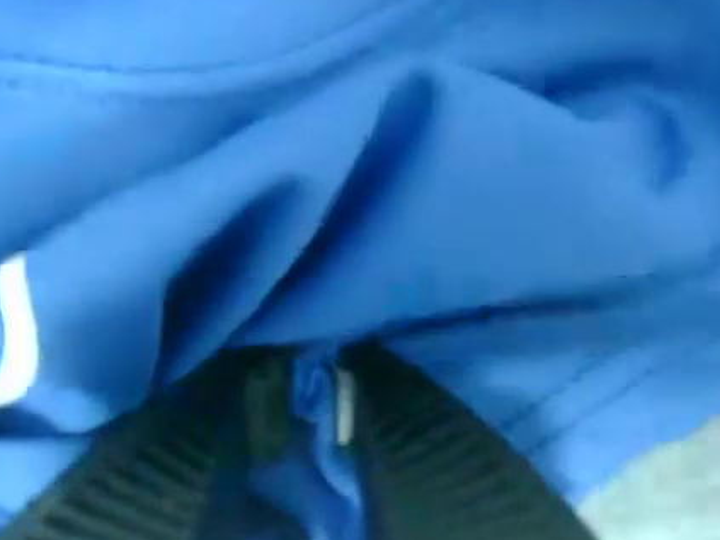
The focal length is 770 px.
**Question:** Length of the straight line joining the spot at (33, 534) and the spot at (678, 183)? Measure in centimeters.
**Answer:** It's about 9.3 cm.

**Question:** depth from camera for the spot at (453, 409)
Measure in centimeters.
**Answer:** Somewhere near 10.8 cm.

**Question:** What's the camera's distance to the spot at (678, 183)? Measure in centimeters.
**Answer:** I'd say 10.8 cm.

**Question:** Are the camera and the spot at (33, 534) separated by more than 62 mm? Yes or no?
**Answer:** Yes.

